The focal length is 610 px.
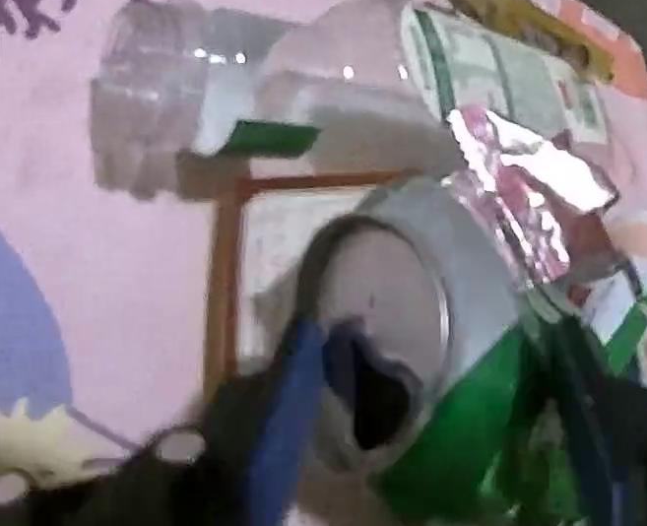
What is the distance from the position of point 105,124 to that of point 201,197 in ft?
0.12

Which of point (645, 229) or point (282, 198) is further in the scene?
point (645, 229)

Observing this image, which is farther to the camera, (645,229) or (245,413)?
(645,229)

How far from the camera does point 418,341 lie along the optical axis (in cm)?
11.2

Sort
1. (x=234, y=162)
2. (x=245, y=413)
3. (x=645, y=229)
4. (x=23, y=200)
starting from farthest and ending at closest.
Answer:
1. (x=645, y=229)
2. (x=234, y=162)
3. (x=23, y=200)
4. (x=245, y=413)

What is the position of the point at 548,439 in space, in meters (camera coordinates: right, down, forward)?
(0.044, 0.037, 0.114)

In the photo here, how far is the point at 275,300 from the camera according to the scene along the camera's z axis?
178 mm

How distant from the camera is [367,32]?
0.16 m

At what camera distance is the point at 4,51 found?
151 millimetres

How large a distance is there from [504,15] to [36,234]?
0.18 m

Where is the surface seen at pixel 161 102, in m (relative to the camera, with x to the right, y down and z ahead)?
(-0.039, -0.037, 0.138)

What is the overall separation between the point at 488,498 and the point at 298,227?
0.344 ft

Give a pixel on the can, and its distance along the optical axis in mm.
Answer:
(483, 406), 106 mm

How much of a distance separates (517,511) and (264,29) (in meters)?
0.13

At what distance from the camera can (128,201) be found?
166mm

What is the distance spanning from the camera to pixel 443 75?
0.17 meters

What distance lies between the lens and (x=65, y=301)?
147 mm

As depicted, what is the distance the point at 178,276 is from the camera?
17.0 cm
